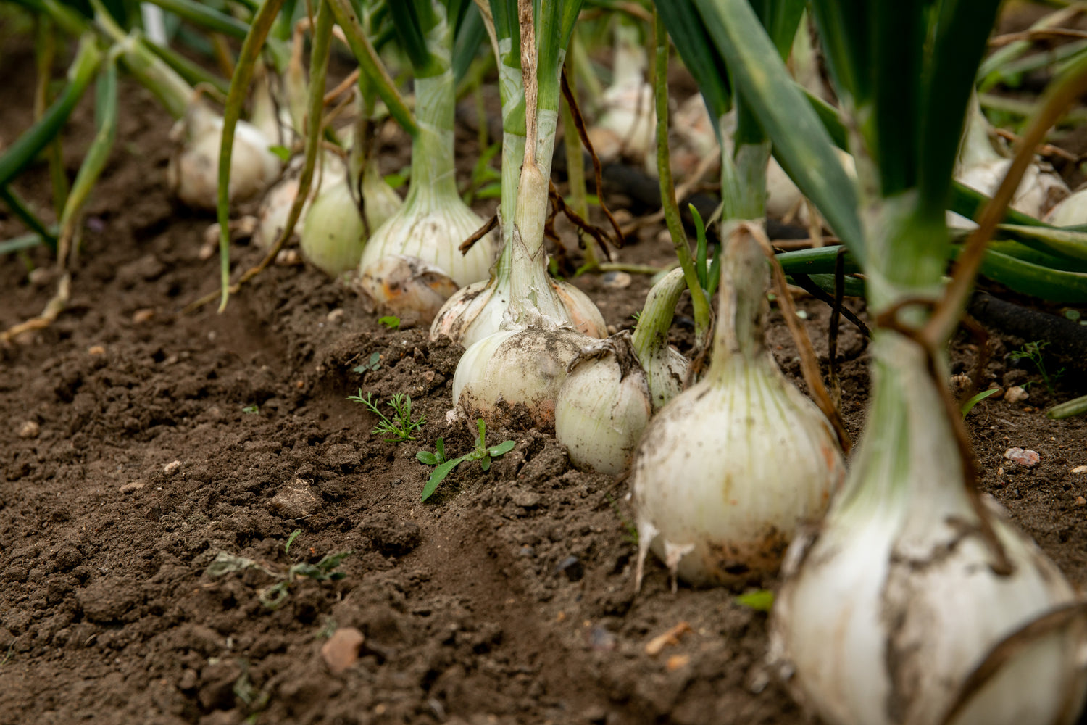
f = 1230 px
1. Measure how much further back the feathery green seedling near column 280, row 574 is relative to the onion near column 732, row 449.
approx. 7.1 centimetres
2. Quick check: how far is the onion near column 732, row 449 from the green sprout near column 454, row 463?
approx. 16.0 centimetres
3. How far back from the lens is the onion neck near column 532, row 228?
approx. 61.6 centimetres
4. In this picture, how far from the camera is the green sprout near column 454, row 463?
approx. 57.0 centimetres
5. How far away from the viewer does the spot at column 1077, row 489 sit?
approx. 54.5 centimetres
